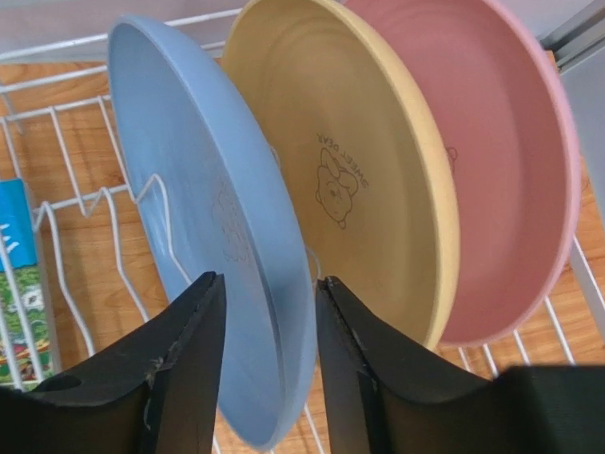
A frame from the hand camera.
What's the distance to pixel (583,170) from the camera position?
[a] 288 millimeters
[b] 483 millimeters
b
Who's closer to the camera, pixel (1,66) or pixel (589,105)?
[a] pixel (589,105)
[b] pixel (1,66)
b
Can you tell how far pixel (547,329) is from the camera?
[a] 422 millimeters
[b] 860 millimeters
a
Based on this photo, what's the distance between pixel (1,66) and pixel (24,304)?
[a] 267 millimeters
[b] 164 millimeters
b
Depth estimate for pixel (24,304), please.
[a] 279 millimeters
[b] 1125 millimeters
[c] 560 millimeters
a
Find the distance between pixel (547,329) and pixel (589,105).
[a] 96 millimeters
[b] 63 millimeters
[c] 149 millimeters
[d] 229 millimeters
d
distance pixel (270,9) and pixel (560,57)
[a] 393 millimeters
[b] 766 millimeters
a
Which has the lower depth value, pixel (270,9) or pixel (560,57)?
[a] pixel (560,57)
[b] pixel (270,9)
b
